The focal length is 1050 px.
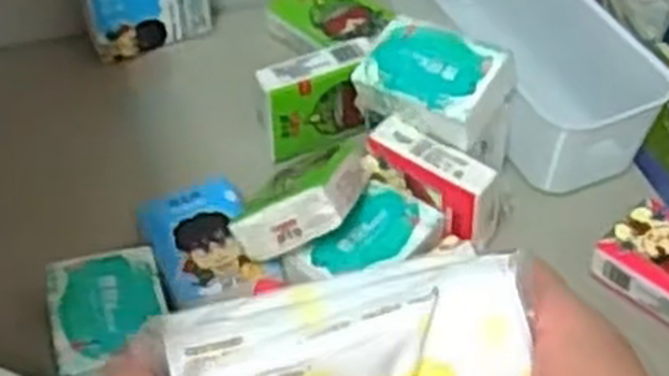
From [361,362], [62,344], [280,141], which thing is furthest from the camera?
[280,141]

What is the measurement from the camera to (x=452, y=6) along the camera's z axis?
0.738m

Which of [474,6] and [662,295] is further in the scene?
[474,6]

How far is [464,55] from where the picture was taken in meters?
0.556

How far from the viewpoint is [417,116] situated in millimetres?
551

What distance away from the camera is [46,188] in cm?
65.7

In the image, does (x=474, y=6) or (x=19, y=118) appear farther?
(x=474, y=6)

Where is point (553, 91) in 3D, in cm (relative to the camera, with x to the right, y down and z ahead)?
(14.2, -6.3, 67.3)

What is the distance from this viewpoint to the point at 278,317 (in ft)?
1.381

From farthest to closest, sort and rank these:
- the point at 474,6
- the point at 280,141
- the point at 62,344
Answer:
the point at 474,6, the point at 280,141, the point at 62,344

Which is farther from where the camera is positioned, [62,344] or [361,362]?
[62,344]

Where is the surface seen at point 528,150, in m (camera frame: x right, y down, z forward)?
(0.114, -0.022, 0.609)

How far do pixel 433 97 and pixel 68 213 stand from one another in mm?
250

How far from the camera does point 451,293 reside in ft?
1.357

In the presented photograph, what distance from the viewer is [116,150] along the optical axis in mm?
681

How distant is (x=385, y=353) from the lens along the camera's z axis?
0.410m

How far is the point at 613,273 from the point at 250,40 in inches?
11.66

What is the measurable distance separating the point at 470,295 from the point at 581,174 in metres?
0.223

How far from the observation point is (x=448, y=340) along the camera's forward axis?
0.417 metres

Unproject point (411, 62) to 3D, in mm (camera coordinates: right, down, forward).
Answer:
(41, -66, 553)

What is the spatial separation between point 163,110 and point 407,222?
21.6cm

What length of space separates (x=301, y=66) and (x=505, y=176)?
0.133 meters

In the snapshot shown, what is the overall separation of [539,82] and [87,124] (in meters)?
0.288
